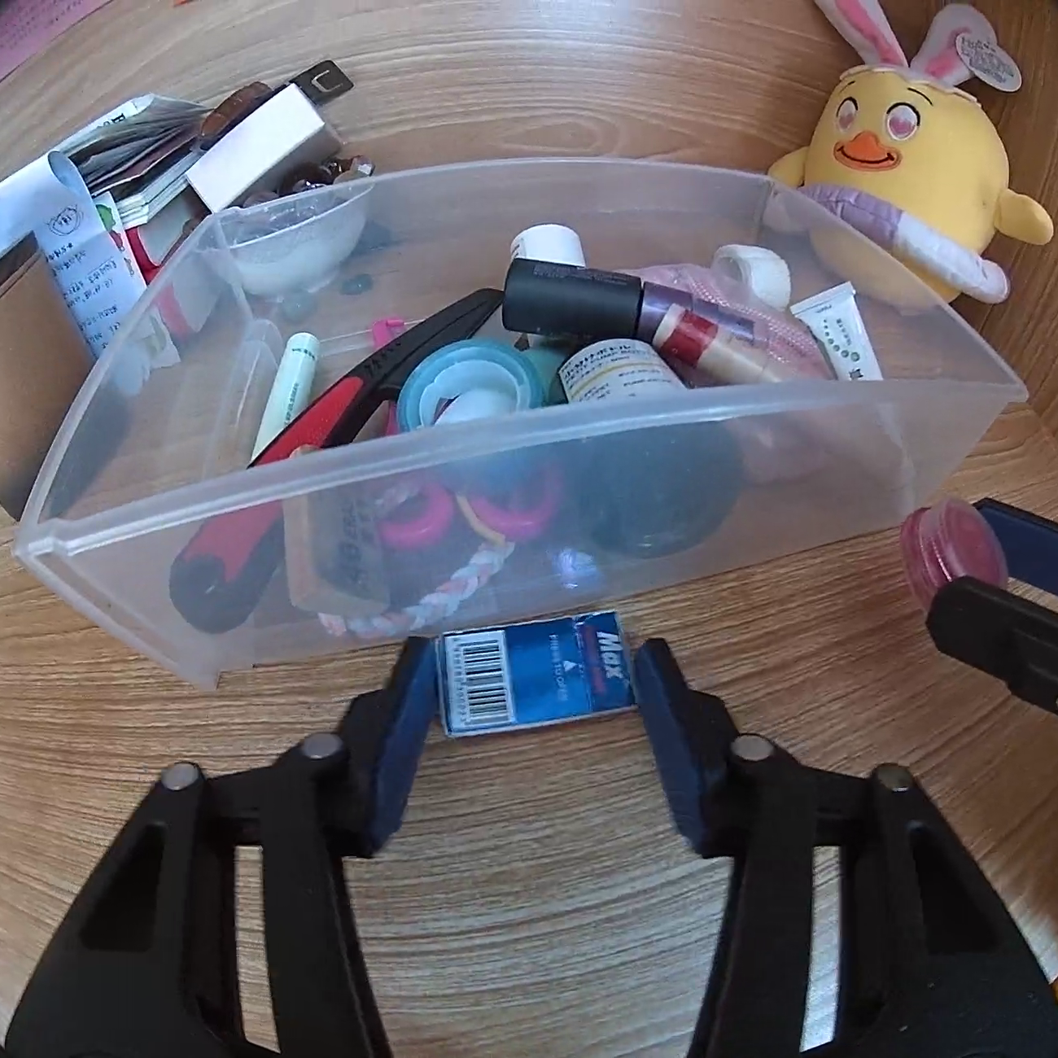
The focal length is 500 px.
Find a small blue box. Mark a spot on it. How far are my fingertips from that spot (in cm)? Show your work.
Where the fingertips would meet: at (536, 654), depth ≈ 13.1 cm
Small blue box: at (559, 670), depth ≈ 11.9 cm
Ahead = object depth − fingertip depth = 11.9 − 13.1 = -1.2 cm
Right of the fingertips ≈ 0.6 cm
Down from the fingertips ≈ 0.1 cm
Total distance = √(ahead² + right² + down²) = √((-1.2)² + 0.6² + 0.1²) = 1.3 cm
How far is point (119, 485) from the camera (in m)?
0.09
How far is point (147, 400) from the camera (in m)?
0.10
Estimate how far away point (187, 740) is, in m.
0.11
